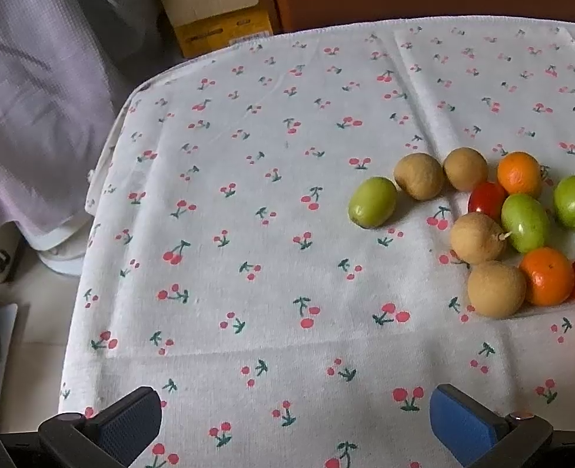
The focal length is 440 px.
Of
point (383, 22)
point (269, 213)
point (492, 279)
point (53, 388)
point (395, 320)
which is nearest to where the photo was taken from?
point (492, 279)

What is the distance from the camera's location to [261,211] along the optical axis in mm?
273

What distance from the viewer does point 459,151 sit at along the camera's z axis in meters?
0.245

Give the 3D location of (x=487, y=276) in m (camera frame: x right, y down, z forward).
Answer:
(0.094, 0.018, 0.191)

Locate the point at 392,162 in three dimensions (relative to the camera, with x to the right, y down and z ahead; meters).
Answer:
(0.068, -0.047, 0.280)

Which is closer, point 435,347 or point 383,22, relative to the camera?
point 435,347

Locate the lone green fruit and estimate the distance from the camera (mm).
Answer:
(372, 201), 240 mm

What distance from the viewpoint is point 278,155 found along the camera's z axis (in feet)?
0.996

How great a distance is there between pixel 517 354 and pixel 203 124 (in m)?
0.280

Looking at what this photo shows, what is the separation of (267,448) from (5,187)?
0.533m

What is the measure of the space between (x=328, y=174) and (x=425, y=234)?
7.9 cm

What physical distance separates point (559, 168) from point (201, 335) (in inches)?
9.93

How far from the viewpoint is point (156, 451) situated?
18.4 cm

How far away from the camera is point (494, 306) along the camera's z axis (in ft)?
0.619

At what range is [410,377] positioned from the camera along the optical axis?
7.43 inches

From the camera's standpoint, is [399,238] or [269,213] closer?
[399,238]

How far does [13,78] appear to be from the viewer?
1.495 ft

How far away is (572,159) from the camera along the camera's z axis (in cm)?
26.0
